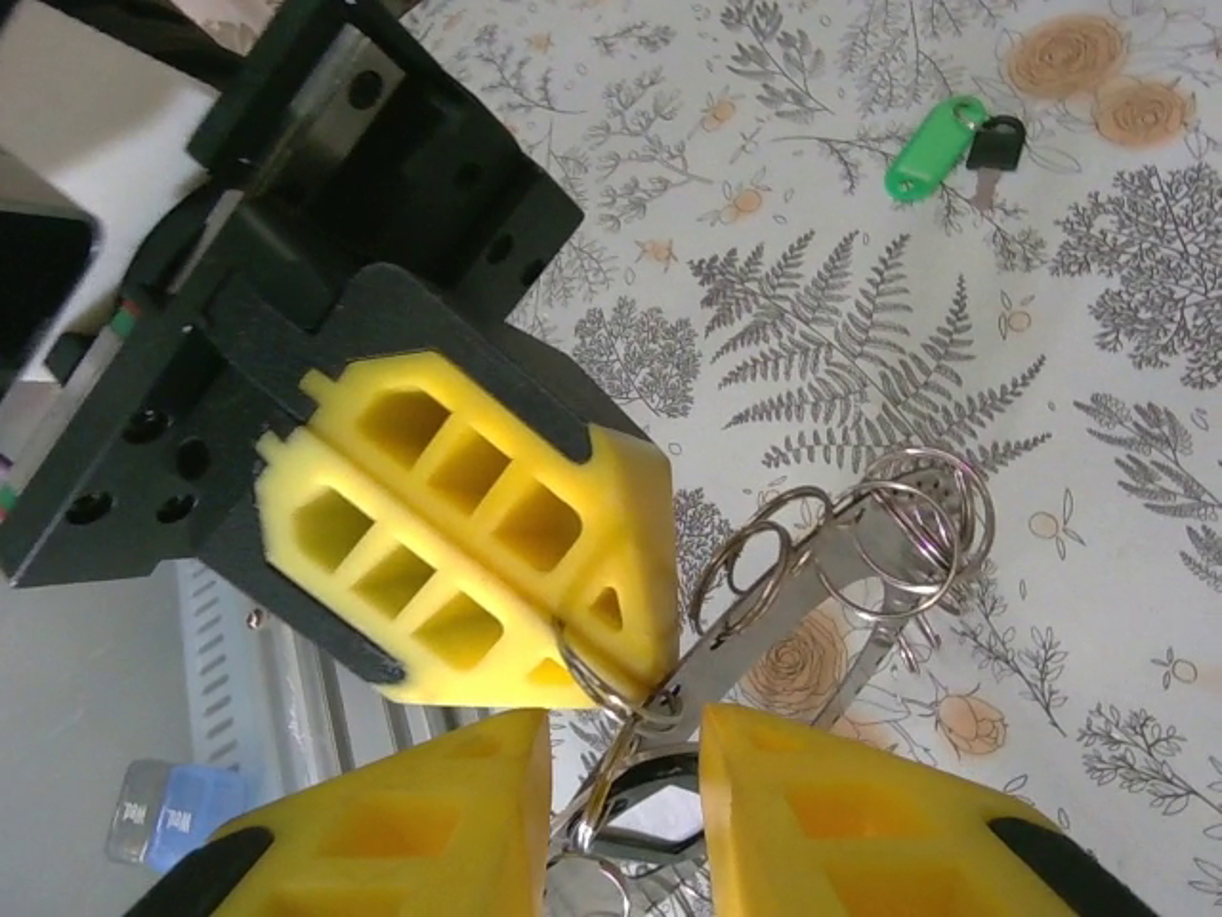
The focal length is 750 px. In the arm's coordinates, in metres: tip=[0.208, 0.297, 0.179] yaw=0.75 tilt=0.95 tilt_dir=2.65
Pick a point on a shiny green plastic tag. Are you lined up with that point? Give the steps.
Shiny green plastic tag: at (948, 128)
Where the gripper would land if it went straight down: (839, 779)
Gap right in the picture ≈ 0.077 m
Gap up in the picture ≈ 0.231 m
Picture right, in the arm's axes = (cos(yaw), sin(yaw)) = (cos(0.75), sin(0.75)) = (0.732, 0.682)
Picture up, in the arm's axes = (-sin(yaw), cos(yaw)) = (-0.682, 0.732)
Move = gap right × picture right + gap up × picture up = 0.077 × (0.732, 0.682) + 0.231 × (-0.682, 0.732) = (-0.101, 0.222) m
New position = tip + move = (0.208, 0.297) + (-0.101, 0.222) = (0.107, 0.519) m
Distance to move = √((-0.101)² + 0.222²) = 0.244 m
Lined up (within 0.02 m)? 0.244 ≥ 0.02, so no
